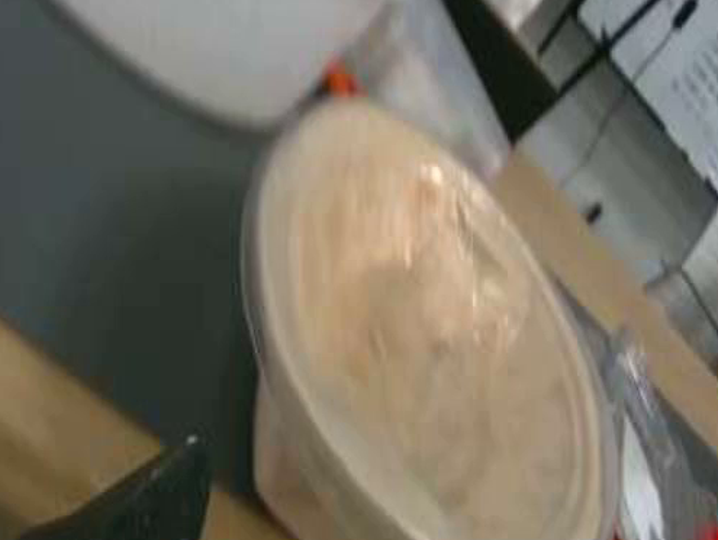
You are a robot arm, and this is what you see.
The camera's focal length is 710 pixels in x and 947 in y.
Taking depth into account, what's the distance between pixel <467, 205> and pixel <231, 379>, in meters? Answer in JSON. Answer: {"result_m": 0.129}
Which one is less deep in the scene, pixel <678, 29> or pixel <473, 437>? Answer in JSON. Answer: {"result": "pixel <473, 437>"}
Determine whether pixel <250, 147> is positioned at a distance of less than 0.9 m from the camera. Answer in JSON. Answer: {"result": true}
